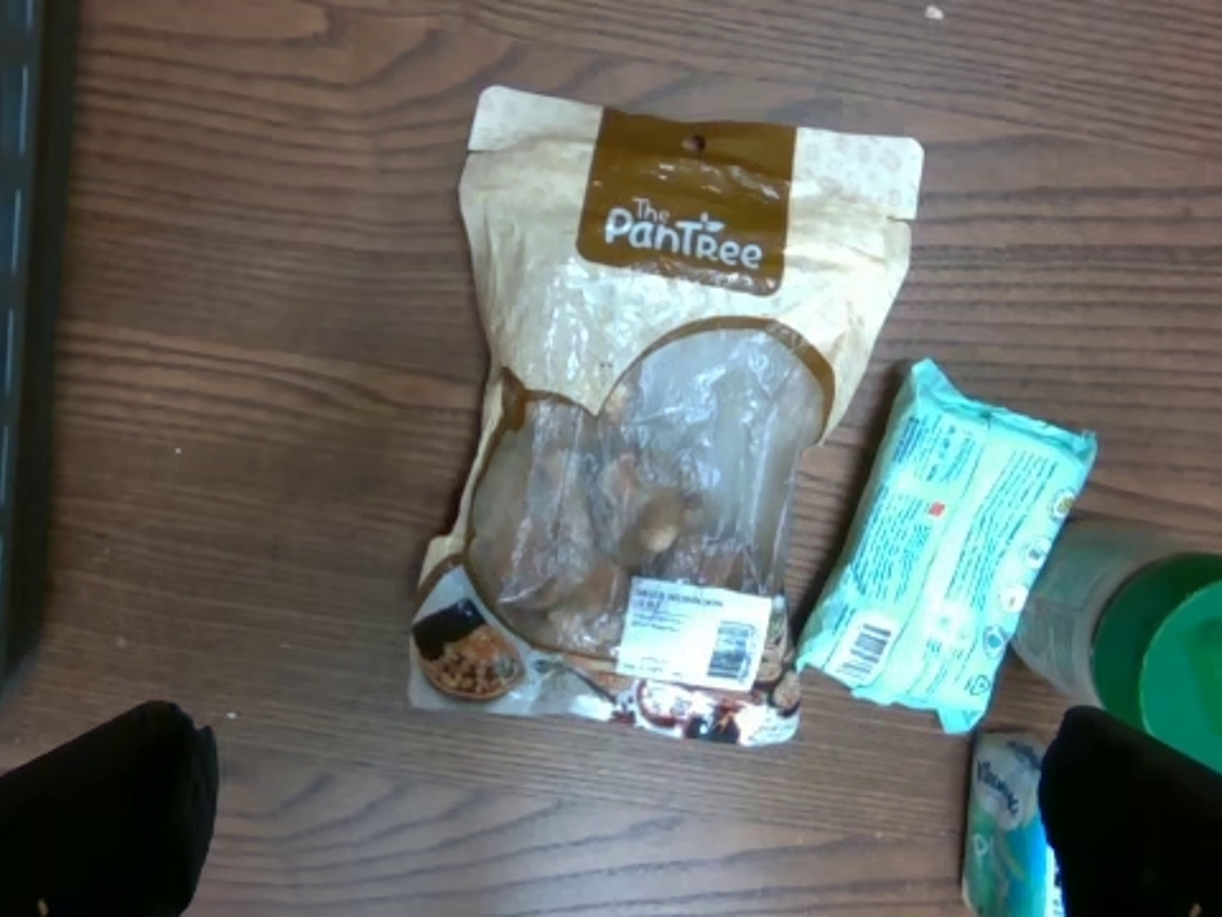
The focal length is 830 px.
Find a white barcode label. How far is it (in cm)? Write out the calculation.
Position in the image: (696, 627)
Edges: (627, 625), (763, 646)
Size in pixels = √((763 − 627)² + (646 − 625)²) = 138 px
Actual size ≈ 4.8 cm
Distance = focal length × actual size ÷ size in pixels = 830 × 4.8 ÷ 138 = 28.9 cm
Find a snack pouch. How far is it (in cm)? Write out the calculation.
Position in the image: (691, 245)
Edges: (621, 719), (697, 123)
Size in pixels = √((697 − 621)² + (719 − 123)²) = 601 px
Actual size ≈ 21.4 cm
Distance = focal length × actual size ÷ size in pixels = 830 × 21.4 ÷ 601 = 29.6 cm
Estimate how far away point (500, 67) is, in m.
0.294
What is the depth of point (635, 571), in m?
0.284
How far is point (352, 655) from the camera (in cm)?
32.0
